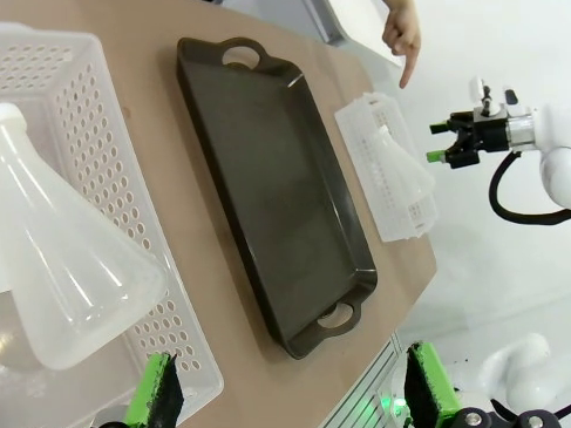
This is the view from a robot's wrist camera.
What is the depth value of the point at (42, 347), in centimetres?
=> 21.4 cm
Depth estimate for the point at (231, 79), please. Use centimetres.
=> 54.5 cm
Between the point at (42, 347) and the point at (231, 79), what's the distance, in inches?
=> 16.8 in
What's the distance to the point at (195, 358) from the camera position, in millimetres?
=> 296 mm
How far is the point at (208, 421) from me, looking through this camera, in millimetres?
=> 354 mm
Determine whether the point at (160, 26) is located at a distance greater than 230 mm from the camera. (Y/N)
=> Y
